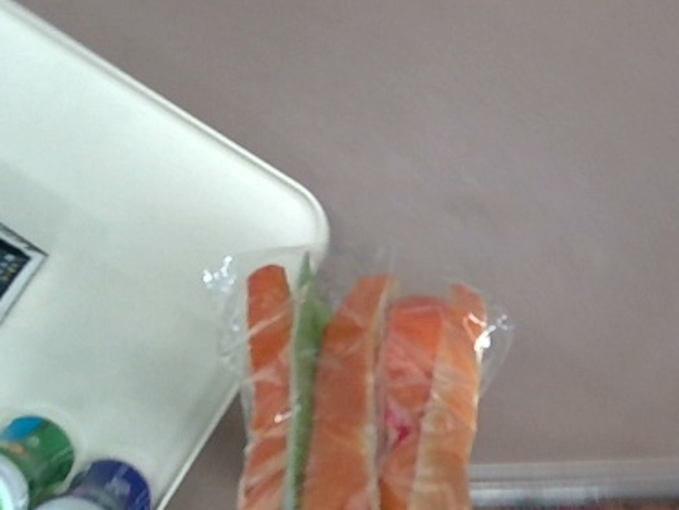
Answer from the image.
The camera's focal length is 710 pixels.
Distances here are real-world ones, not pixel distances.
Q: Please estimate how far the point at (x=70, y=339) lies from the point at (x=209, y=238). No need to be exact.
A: 11 centimetres
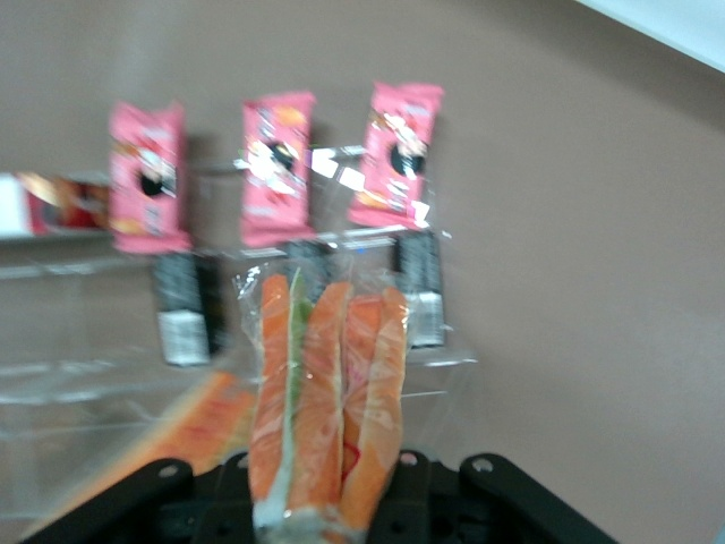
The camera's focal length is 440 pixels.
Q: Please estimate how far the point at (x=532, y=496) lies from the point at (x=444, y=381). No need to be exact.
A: 34 centimetres
